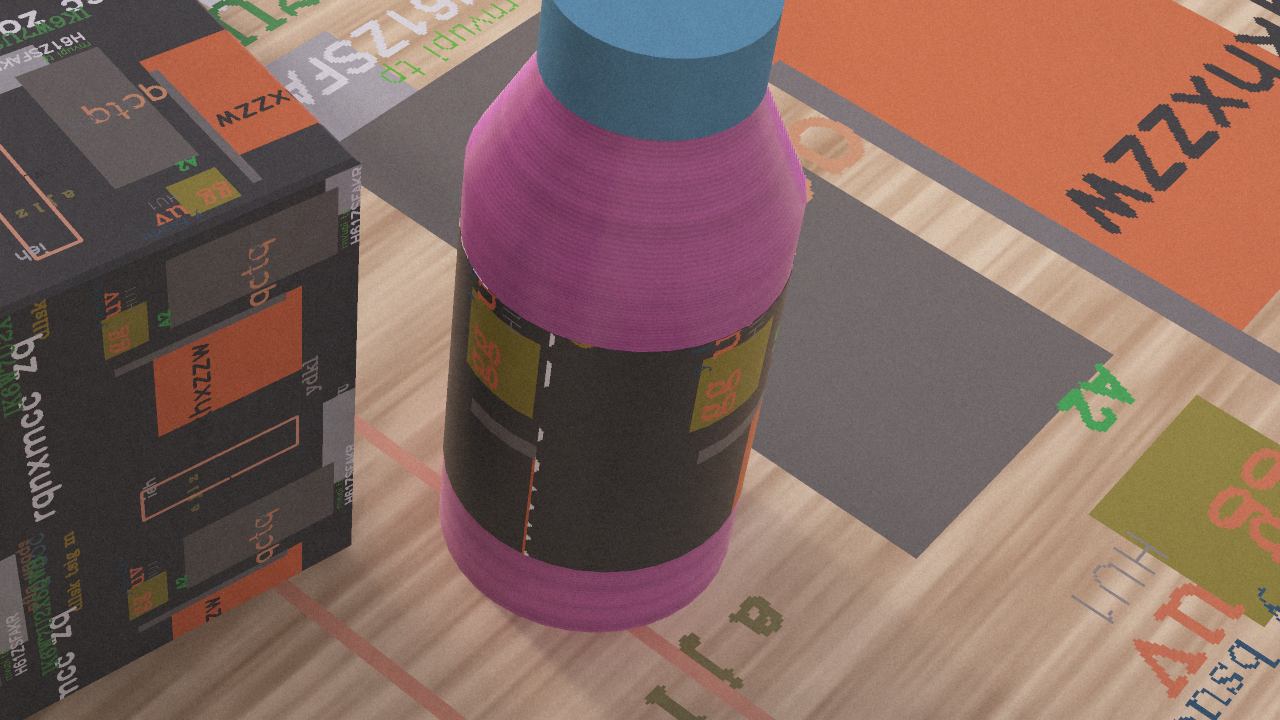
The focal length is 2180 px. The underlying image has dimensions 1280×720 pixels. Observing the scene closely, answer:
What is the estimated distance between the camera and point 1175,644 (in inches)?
13.40

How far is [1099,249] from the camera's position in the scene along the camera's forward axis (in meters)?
0.402

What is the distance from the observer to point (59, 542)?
0.940 ft

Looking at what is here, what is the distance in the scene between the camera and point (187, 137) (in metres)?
0.276

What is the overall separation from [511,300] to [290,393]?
0.118ft

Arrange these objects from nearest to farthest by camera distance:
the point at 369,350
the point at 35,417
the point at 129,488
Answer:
the point at 35,417, the point at 129,488, the point at 369,350

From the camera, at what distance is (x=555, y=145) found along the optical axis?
0.274 metres

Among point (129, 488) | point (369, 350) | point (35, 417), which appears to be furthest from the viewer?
point (369, 350)

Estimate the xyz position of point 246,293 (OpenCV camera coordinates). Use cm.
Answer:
(-5.0, -0.9, 27.9)

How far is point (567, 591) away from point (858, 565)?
0.050 meters

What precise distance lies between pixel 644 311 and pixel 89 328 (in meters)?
0.069

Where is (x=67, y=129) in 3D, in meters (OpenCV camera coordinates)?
(-0.072, -0.029, 0.275)

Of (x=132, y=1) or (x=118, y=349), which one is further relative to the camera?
(x=132, y=1)

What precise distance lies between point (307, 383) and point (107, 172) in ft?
0.147

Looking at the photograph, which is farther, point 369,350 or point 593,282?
point 369,350

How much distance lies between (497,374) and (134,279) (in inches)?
2.17

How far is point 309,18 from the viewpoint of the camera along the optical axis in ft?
1.384

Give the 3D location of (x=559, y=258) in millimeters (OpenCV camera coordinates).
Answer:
(-10, -13, 277)

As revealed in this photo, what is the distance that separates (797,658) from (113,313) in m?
0.121

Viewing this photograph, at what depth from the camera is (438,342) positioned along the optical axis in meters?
0.367

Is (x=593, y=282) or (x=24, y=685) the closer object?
(x=593, y=282)

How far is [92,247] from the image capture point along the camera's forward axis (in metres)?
0.261

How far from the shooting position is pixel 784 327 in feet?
1.242
